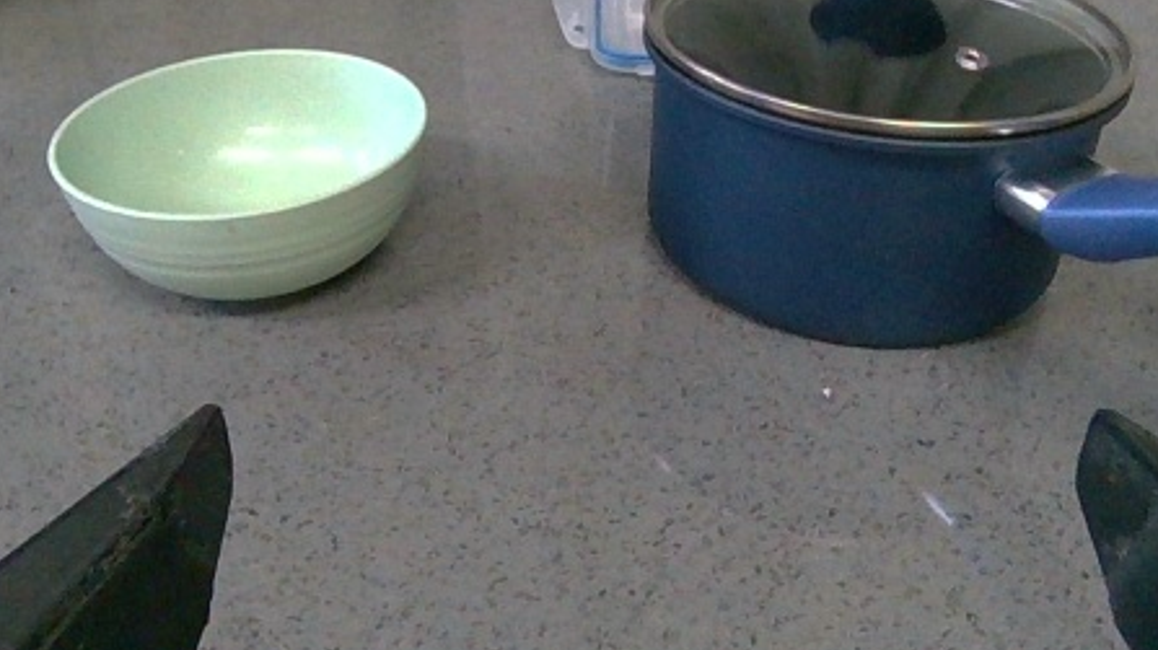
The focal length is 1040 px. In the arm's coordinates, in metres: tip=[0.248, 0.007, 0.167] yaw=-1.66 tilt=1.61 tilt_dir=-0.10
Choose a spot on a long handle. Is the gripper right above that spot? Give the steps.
Long handle: at (1099, 216)
Where the gripper would land: below the picture
Offset right in the picture ~ 0.142 m
Offset up in the picture ~ 0.170 m
Picture right, in the arm's axes = (cos(yaw), sin(yaw)) = (cos(-1.66), sin(-1.66)) = (-0.089, -0.996)
Picture up, in the arm's axes = (-sin(yaw), cos(yaw)) = (0.996, -0.089)
Move = offset right * picture right + offset up * picture up = 0.142 * (-0.089, -0.996) + 0.170 * (0.996, -0.089) = (0.157, -0.157) m
New position = tip + move = (0.248, 0.007) + (0.157, -0.157) = (0.405, -0.150) m
Distance to move = sqrt(0.157**2 + (-0.157)**2) = 0.222 m
Lined up (within 0.02 m)? 0.222 >= 0.02, so no
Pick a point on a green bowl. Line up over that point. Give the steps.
Green bowl: at (234, 177)
Where the gripper would land: below the picture
Offset right in the picture ~ -0.142 m
Offset up in the picture ~ 0.309 m
Picture right, in the arm's axes = (cos(yaw), sin(yaw)) = (cos(-1.66), sin(-1.66)) = (-0.089, -0.996)
Picture up, in the arm's axes = (-sin(yaw), cos(yaw)) = (0.996, -0.089)
Move = offset right * picture right + offset up * picture up = -0.142 * (-0.089, -0.996) + 0.309 * (0.996, -0.089) = (0.320, 0.114) m
New position = tip + move = (0.248, 0.007) + (0.320, 0.114) = (0.568, 0.121) m
Distance to move = sqrt(0.320**2 + 0.114**2) = 0.340 m
Already lined up (within 0.02 m)? 0.340 >= 0.02, so no
